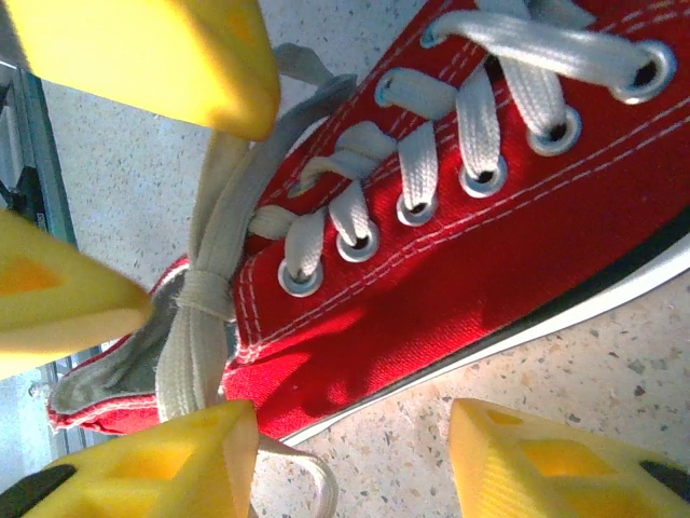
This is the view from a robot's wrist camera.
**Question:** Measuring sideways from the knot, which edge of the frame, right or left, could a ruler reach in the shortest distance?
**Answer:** Left.

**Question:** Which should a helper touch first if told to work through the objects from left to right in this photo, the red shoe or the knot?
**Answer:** The knot.

